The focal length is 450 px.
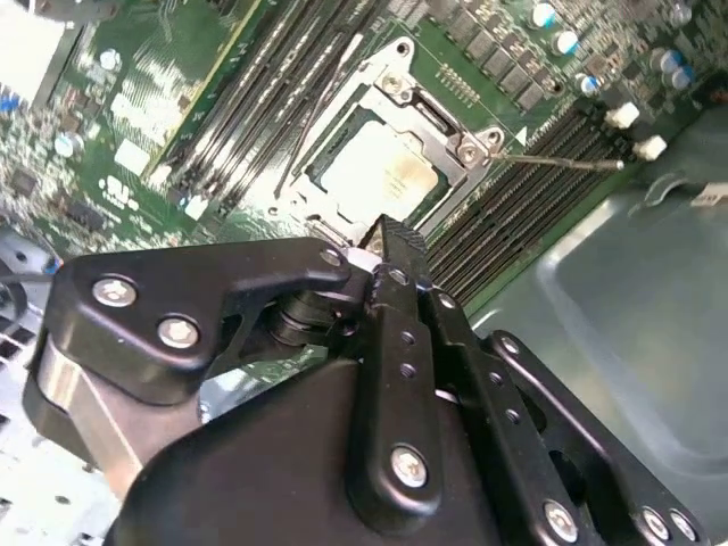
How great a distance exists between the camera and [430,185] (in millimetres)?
211

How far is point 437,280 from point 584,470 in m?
0.147

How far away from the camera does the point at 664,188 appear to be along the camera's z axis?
0.636 feet

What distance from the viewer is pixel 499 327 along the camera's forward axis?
0.758 feet

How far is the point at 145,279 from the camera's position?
7.7 cm

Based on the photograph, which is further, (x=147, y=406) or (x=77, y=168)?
(x=77, y=168)

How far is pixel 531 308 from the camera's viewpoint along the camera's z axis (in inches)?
8.68

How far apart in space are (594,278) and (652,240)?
28mm

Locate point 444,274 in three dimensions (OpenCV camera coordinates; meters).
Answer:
(0.043, 0.003, 0.239)

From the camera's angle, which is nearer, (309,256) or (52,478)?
(309,256)

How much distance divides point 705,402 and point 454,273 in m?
0.125

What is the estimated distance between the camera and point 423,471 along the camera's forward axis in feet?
0.214

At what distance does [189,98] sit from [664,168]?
218mm

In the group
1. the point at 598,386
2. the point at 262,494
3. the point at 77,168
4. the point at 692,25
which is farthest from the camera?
the point at 77,168

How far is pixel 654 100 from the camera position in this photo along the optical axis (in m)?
0.199

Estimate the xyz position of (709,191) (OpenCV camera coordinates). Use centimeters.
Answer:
(13.7, -3.1, 17.5)

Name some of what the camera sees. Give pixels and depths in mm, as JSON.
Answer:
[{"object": "thin metal lever", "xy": [569, 163], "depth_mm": 206}, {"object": "cpu", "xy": [382, 170], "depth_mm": 207}]

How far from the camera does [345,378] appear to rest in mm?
86
